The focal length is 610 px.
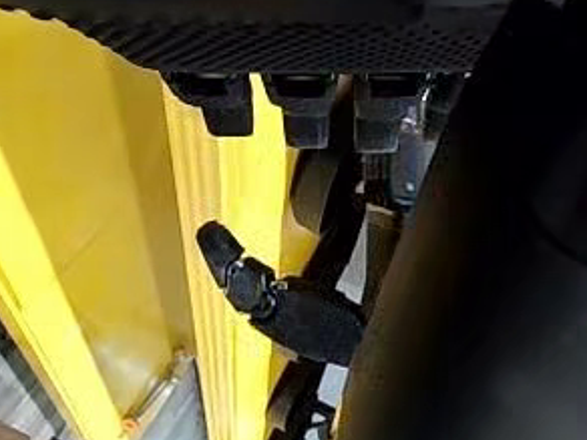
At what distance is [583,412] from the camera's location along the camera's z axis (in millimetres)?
60

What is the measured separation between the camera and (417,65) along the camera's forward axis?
10.5cm

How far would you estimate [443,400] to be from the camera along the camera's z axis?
0.066 meters

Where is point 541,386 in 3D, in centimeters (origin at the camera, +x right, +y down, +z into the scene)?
(2.5, 1.7, 6.0)

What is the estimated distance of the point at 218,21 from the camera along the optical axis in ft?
0.251

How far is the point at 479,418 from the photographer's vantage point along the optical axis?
6.4 cm

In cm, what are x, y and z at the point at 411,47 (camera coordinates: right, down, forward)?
(1.9, -2.9, 9.8)

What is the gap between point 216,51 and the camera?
0.326 ft

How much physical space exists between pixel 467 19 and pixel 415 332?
0.047 metres

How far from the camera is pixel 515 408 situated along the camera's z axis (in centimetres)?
6.2

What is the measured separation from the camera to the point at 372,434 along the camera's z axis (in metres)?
0.075

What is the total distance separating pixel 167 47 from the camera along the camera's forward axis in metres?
0.097

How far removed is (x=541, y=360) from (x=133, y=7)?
0.183ft

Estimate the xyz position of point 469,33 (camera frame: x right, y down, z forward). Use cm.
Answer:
(2.7, -2.9, 9.1)

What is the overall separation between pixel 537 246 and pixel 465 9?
0.042 metres
